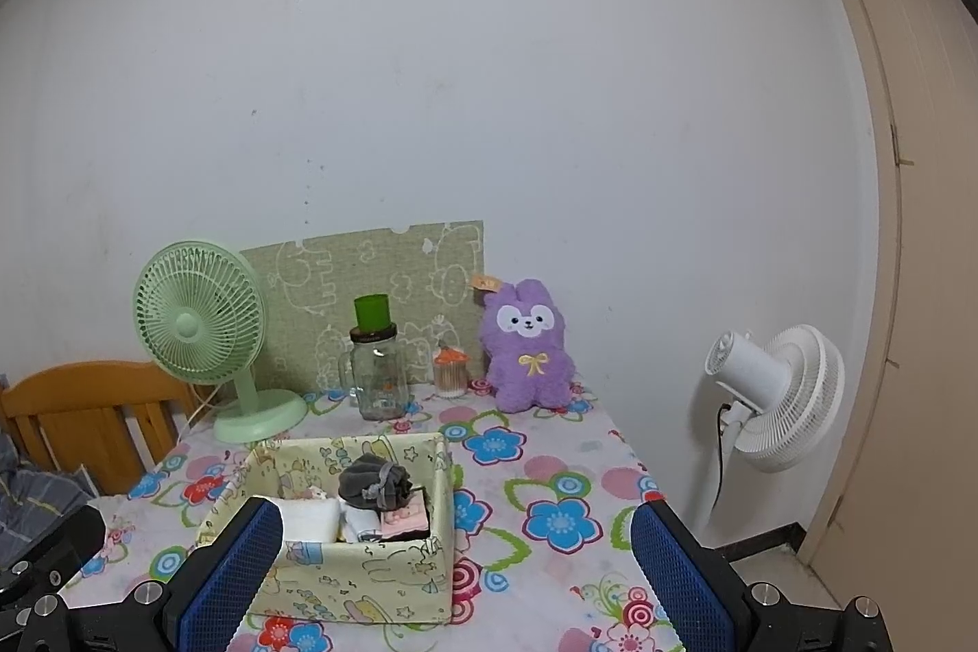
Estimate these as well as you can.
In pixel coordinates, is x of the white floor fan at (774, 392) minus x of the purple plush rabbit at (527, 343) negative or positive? positive
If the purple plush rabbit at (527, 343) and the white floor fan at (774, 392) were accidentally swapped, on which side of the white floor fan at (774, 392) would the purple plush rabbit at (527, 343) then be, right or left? right
